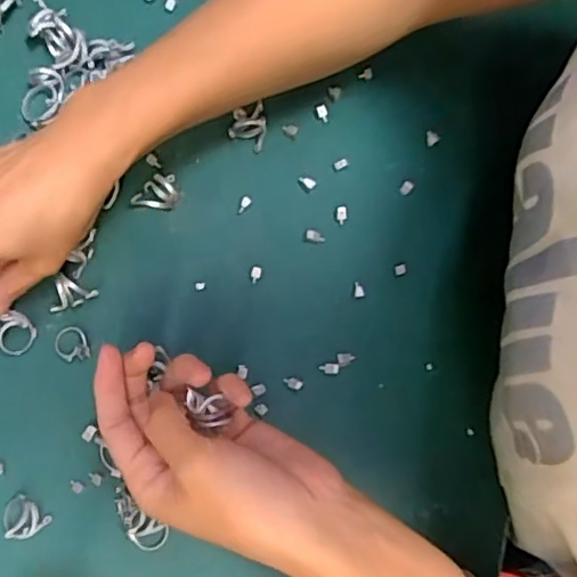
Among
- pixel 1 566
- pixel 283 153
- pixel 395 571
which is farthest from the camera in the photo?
pixel 283 153

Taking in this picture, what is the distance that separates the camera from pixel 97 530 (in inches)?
12.99

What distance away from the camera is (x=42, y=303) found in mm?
359

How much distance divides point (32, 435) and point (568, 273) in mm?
274

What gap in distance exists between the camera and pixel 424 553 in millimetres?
291

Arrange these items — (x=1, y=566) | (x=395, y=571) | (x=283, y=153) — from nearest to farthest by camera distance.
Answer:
(x=395, y=571) < (x=1, y=566) < (x=283, y=153)

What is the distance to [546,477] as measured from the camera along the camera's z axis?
0.279 m

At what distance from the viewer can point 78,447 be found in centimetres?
34.3

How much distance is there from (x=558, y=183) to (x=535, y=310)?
5.1 centimetres

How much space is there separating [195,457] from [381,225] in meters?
0.210

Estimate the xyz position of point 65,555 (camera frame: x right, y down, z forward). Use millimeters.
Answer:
(-121, 146, 321)

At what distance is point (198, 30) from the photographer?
323 millimetres

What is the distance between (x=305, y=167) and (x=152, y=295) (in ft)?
0.412

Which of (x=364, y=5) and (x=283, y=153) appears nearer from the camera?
(x=364, y=5)

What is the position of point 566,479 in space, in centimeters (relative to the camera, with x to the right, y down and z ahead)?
(10.6, 7.7, 26.8)

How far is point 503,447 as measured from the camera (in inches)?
12.52

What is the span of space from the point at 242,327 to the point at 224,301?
1.9 centimetres

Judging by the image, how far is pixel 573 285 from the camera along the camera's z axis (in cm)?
26.6

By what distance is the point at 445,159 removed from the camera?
0.433 m

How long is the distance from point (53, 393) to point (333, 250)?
0.188 meters

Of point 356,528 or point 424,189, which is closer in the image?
point 356,528

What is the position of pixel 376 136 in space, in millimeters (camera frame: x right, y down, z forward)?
(51, -93, 430)
